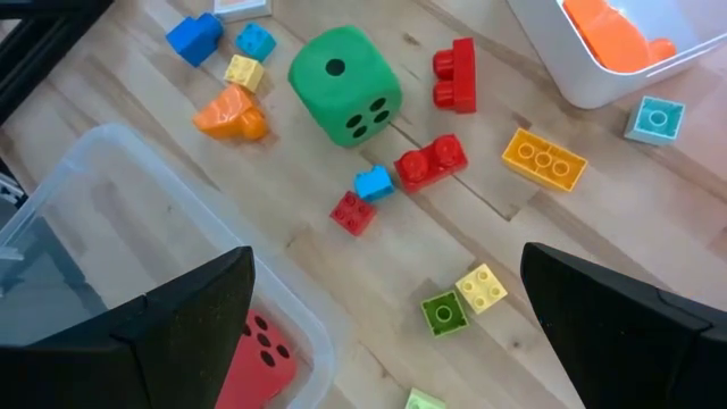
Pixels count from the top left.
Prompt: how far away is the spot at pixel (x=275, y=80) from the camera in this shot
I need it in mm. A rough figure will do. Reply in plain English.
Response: I'd say 421mm.

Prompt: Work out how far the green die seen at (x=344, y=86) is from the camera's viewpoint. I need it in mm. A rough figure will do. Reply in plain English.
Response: It's about 313mm away.

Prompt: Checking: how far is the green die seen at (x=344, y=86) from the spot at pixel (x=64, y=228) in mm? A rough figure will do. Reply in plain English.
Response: Around 399mm, point to point.

